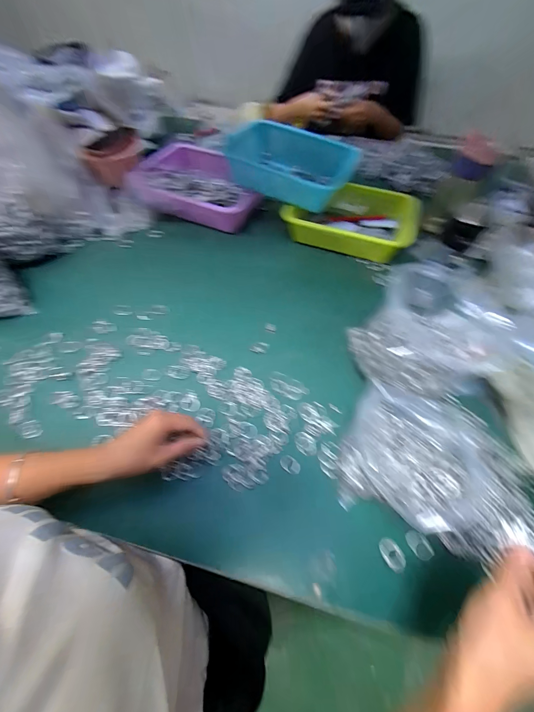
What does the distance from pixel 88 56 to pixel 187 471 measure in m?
1.009

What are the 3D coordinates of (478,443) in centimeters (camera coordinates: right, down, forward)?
(30.3, 12.5, 38.9)

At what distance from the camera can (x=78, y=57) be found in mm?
678

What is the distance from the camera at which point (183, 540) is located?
0.354 meters

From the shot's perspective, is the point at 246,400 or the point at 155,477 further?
the point at 246,400

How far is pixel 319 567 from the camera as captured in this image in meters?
0.330

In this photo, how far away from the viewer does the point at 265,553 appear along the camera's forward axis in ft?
1.135

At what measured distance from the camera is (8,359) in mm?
474

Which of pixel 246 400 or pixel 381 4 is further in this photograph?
pixel 381 4

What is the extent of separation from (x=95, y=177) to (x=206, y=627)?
3.268 ft

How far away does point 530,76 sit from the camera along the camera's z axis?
1049mm

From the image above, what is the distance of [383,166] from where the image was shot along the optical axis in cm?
75.2

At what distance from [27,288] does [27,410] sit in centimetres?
26.8

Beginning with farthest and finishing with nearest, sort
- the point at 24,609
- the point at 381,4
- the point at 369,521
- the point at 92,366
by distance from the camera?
the point at 381,4
the point at 92,366
the point at 369,521
the point at 24,609

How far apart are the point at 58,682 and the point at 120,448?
0.189 metres

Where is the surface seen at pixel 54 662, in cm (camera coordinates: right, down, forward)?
(-12.1, 17.4, 15.5)

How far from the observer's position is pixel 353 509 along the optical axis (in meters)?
0.360

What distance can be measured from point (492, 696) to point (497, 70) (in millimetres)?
1712

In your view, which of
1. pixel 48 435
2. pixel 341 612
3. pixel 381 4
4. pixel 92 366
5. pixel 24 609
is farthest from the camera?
pixel 381 4

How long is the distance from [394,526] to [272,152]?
77.7 centimetres

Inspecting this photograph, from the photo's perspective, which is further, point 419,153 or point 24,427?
point 419,153

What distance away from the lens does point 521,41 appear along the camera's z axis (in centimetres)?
92.7

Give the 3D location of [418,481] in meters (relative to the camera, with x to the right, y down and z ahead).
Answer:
(0.173, 0.143, 0.311)
